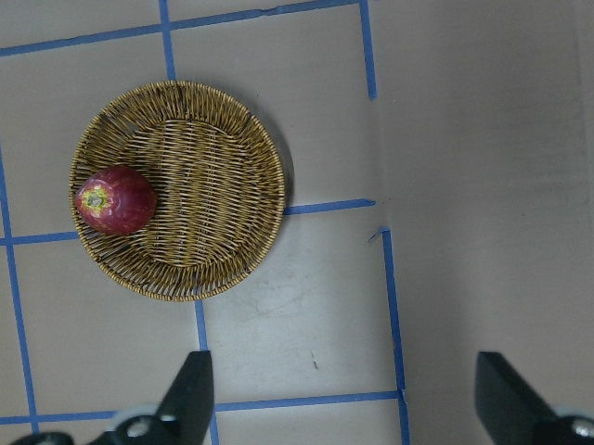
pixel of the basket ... [214, 175]
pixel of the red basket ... Red basket not visible.
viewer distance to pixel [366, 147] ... 20.2 inches.
